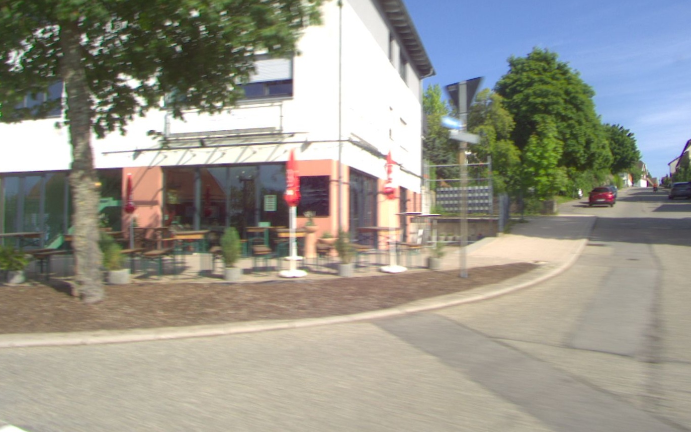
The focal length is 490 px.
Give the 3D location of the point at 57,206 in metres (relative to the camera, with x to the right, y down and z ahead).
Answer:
(-12.83, -0.39, 22.55)

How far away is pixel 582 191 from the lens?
5190 centimetres

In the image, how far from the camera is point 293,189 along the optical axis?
8.56 meters

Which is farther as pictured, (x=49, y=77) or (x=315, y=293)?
(x=49, y=77)

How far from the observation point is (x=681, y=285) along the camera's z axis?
8120 millimetres

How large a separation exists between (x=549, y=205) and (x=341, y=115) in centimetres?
1839

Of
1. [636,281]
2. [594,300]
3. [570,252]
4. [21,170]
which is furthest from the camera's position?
[21,170]

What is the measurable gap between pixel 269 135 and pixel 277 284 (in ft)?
20.3

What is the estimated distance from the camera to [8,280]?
870 centimetres

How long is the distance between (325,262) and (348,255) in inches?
100.0

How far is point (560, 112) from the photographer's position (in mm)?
33084

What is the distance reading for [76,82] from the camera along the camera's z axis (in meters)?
7.00

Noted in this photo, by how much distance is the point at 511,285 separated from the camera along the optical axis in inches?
323

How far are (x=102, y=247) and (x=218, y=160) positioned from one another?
5.95 meters

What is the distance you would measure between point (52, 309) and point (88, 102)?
2761 millimetres

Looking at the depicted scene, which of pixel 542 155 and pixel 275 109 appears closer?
pixel 275 109

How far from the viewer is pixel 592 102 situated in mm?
35255

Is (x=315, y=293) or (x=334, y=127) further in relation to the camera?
(x=334, y=127)

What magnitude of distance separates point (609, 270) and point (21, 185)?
56.6 feet

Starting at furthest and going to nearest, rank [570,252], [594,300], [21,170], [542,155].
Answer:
[542,155] → [21,170] → [570,252] → [594,300]

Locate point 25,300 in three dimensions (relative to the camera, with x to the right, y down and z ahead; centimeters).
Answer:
(-443, 113, 705)

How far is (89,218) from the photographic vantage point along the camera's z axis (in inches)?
277

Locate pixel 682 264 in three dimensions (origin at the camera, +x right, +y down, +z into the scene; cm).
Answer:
(720, 100, 1029)
